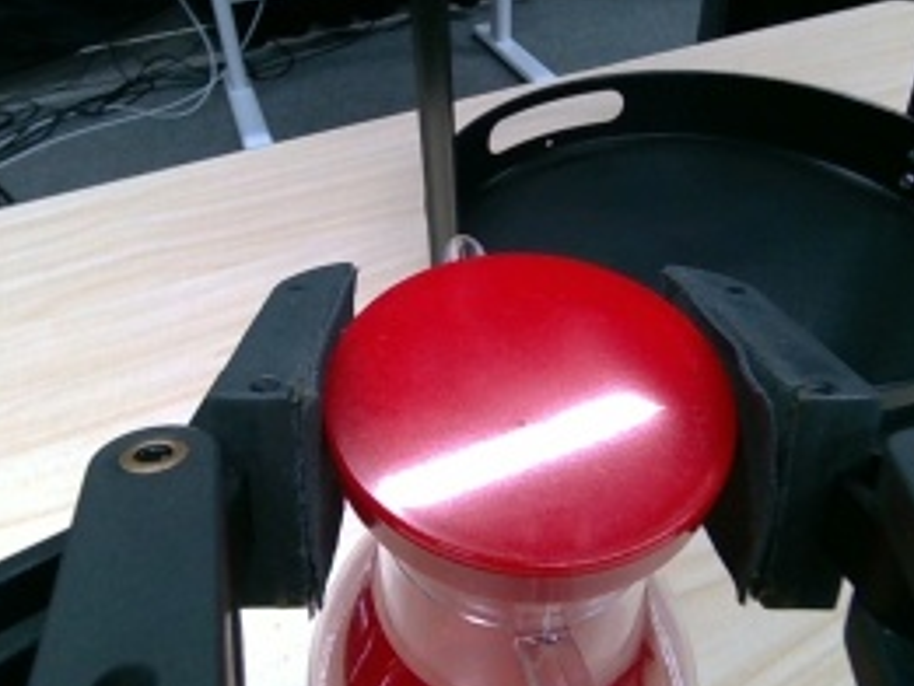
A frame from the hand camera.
Estimate the distance from the camera to the glossy red lid. -> 8.1 centimetres
Hey, how wide's the glossy red lid? -> 4.3 centimetres
